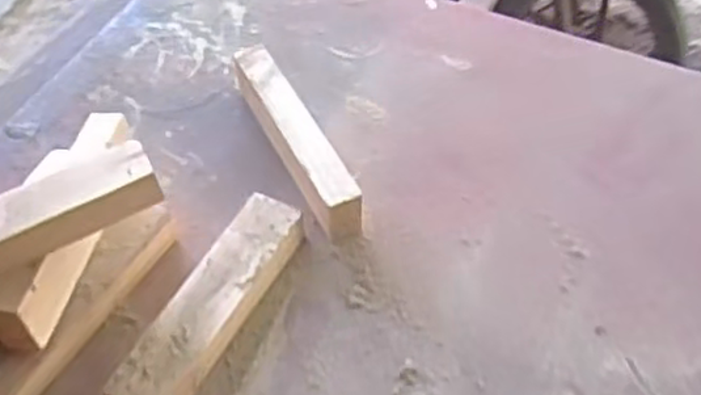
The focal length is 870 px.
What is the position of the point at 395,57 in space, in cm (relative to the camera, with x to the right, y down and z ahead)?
(5.5, -17.3, 107.4)

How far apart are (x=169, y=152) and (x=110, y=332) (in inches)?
9.39

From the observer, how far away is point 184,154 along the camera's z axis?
96.8 centimetres

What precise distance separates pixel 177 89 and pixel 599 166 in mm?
494

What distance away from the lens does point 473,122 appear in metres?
1.011

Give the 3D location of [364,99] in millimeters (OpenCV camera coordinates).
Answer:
(17, -116, 1024)

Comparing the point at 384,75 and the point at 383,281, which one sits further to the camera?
the point at 384,75

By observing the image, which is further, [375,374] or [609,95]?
[609,95]

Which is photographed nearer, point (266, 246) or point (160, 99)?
point (266, 246)

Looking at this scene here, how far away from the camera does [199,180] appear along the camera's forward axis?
0.947 meters

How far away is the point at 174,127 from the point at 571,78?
1.544 ft

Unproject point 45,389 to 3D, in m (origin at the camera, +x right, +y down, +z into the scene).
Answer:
(-0.267, 0.167, 0.756)

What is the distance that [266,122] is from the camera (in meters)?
0.952

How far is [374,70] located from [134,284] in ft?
1.328

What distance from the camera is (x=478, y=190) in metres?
0.943

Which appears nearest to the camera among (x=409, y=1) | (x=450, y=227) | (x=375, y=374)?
(x=375, y=374)

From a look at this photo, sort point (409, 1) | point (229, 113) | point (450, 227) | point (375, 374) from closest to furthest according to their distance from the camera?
point (375, 374) < point (450, 227) < point (229, 113) < point (409, 1)

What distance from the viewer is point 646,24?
2220 millimetres

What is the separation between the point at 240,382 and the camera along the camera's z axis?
779mm

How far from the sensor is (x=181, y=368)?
0.757 meters

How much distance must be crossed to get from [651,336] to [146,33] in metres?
0.699

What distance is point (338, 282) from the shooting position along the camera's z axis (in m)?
0.847

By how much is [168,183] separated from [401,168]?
25.5 centimetres
